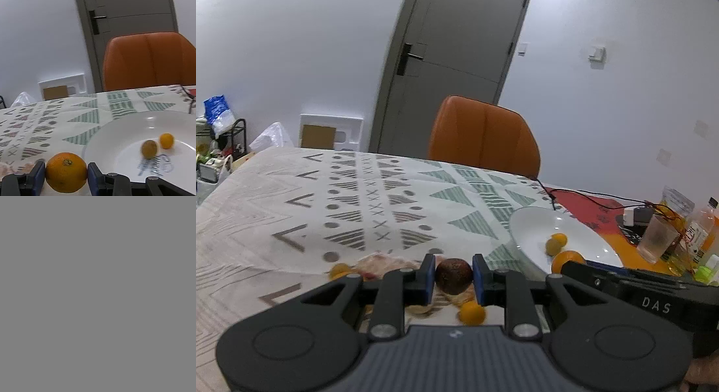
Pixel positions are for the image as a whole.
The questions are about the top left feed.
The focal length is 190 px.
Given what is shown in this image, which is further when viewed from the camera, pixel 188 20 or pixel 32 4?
pixel 32 4

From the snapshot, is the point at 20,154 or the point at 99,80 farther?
the point at 99,80

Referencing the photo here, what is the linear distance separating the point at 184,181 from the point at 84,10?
5.533 feet

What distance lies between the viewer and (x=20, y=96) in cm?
171.6

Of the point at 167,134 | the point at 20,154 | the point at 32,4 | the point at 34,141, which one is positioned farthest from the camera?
the point at 32,4

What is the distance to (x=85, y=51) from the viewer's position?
68.53 inches

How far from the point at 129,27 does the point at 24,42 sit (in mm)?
1019

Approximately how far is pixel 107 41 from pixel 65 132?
4.787 feet

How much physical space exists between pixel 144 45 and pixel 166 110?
1.618 feet

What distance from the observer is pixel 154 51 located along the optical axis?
2.689ft

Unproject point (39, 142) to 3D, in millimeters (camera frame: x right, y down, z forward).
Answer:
(-118, 90, 357)

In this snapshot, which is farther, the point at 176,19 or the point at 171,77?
the point at 176,19

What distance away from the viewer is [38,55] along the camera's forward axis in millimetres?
1763

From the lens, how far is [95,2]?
1.58 metres

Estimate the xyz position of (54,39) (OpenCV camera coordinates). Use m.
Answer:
(-0.403, -0.565, 1.709)

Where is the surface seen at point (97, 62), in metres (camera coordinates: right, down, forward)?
(-0.002, -0.337, 1.771)

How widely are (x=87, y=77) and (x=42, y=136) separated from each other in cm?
147.2

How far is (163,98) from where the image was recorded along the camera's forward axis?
18.44 inches

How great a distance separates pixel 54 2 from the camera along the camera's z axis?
1580 mm

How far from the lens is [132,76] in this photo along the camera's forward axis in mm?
786

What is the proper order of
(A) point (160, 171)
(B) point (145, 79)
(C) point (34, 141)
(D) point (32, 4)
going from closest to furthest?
1. (A) point (160, 171)
2. (C) point (34, 141)
3. (B) point (145, 79)
4. (D) point (32, 4)

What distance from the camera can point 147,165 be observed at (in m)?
0.25

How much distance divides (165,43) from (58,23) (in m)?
1.17
